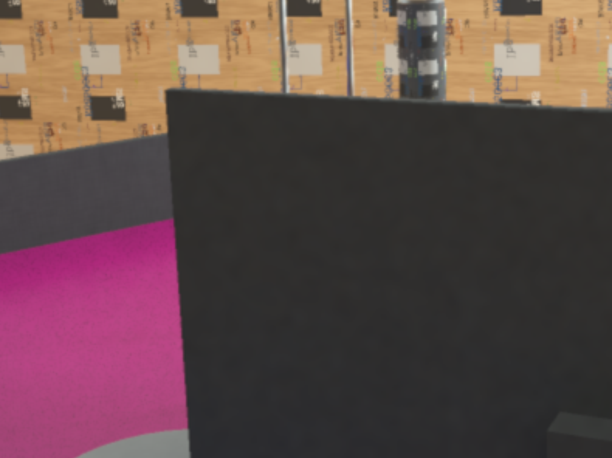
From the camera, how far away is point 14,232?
6.506ft

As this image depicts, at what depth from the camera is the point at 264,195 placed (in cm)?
71.8

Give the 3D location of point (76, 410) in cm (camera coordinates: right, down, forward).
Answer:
(-24.9, 19.7, 139.3)

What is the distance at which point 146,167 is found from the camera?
82.20 inches

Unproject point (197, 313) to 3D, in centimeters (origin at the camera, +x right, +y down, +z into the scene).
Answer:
(-6.5, 5.0, 76.1)

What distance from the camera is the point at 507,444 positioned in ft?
2.267

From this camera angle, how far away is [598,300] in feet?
2.115

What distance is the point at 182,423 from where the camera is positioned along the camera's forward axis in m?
1.350

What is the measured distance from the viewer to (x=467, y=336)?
68.4cm

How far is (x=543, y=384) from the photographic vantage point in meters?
0.672

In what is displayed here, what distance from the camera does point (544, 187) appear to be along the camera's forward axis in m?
0.642
